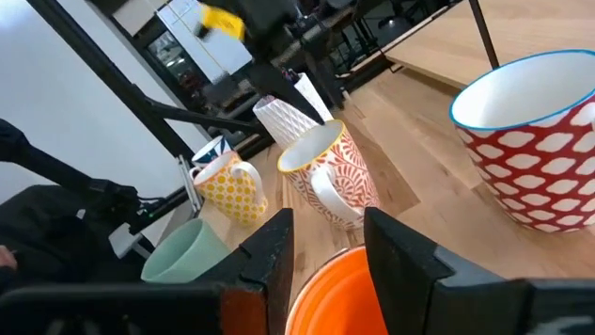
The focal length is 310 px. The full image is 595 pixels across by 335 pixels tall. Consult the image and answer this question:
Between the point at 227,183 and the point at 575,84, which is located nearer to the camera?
the point at 575,84

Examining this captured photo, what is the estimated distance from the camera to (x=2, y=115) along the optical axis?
2071 mm

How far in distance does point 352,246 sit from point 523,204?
0.166 m

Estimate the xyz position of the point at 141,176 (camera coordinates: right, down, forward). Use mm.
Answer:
(-1362, 78, 2688)

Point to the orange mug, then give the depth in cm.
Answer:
[325,295], 17.5 cm

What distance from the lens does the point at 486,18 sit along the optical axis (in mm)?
470

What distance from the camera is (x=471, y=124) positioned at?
21.9 cm

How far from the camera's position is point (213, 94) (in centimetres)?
30.0

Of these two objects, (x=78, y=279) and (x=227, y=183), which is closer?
(x=227, y=183)

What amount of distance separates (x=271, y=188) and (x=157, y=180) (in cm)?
253.0

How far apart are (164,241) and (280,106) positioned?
0.279m

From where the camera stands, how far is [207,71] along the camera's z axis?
127.33 inches

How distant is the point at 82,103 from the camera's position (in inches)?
95.99

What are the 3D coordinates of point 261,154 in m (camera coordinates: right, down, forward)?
(-0.086, -0.031, 0.753)

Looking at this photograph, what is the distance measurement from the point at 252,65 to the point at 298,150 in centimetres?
10.7

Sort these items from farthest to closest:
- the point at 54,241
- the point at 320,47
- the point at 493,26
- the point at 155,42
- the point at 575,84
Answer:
the point at 155,42 > the point at 54,241 > the point at 493,26 > the point at 320,47 > the point at 575,84

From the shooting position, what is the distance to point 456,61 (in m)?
0.418

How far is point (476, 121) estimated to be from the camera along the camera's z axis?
221 millimetres
